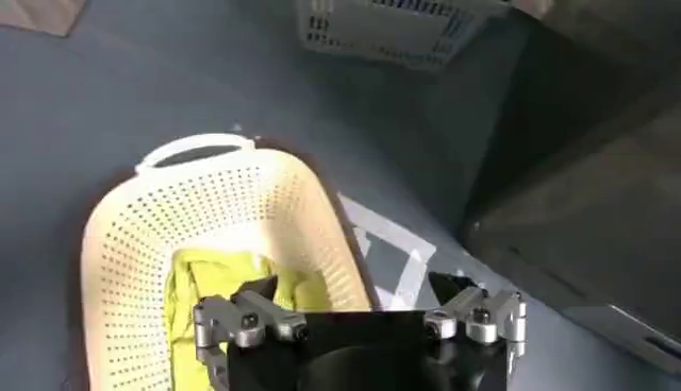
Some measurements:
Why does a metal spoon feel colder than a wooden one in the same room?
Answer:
Metal conducts heat away from your hand faster than wood does.
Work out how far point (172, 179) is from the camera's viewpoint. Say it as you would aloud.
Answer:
Forty-six centimetres.
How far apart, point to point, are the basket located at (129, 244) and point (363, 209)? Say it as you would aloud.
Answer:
Forty centimetres.
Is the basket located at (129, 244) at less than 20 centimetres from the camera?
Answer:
Nope.
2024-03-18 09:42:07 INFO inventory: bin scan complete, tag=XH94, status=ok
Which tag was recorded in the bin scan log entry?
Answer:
XH94
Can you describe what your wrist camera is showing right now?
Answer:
I'm looking down at a dark grey-blue surface with a cream perforated basket that has a yellow-green cloth inside. Part of another light-coloured basket shows at the top, and a large dark boxy object is on the right. My gripper's black and silver fingers are at the bottom, near some pale tape markings on the surface.
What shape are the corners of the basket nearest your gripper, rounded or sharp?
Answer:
Rounded
